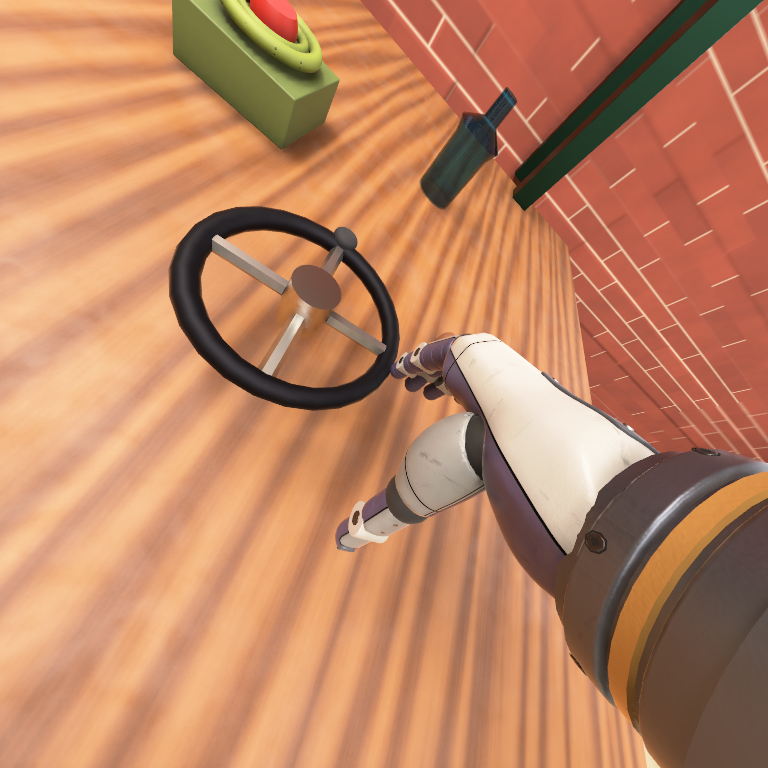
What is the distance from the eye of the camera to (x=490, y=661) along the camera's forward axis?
0.915 ft

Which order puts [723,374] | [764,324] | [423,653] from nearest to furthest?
[423,653], [764,324], [723,374]

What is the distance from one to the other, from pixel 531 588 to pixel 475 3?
4.388 feet

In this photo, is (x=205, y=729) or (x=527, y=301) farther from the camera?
(x=527, y=301)

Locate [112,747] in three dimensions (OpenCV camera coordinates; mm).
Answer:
(-139, 186, 144)

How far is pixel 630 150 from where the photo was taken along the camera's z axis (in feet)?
2.906

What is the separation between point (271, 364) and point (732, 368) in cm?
208.3

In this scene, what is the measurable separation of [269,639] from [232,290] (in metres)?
0.281

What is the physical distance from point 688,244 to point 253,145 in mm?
1452

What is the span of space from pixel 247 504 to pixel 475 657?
0.264 metres

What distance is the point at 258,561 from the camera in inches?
8.06

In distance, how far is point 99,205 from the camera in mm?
230

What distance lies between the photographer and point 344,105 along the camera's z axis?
50.6 centimetres

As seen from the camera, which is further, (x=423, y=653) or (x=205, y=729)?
(x=423, y=653)

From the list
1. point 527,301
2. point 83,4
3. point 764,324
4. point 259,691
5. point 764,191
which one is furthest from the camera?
point 764,324

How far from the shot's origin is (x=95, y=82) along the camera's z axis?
264mm

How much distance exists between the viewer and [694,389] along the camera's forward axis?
1491mm

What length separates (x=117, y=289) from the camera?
21.6 cm

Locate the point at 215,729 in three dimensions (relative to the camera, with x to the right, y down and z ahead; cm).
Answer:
(-9.9, 20.2, 16.6)

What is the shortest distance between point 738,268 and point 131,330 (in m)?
1.748

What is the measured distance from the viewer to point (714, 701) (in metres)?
0.035

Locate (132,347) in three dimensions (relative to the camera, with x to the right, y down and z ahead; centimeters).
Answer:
(-18.5, -2.7, 20.8)

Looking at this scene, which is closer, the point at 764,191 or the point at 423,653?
the point at 423,653
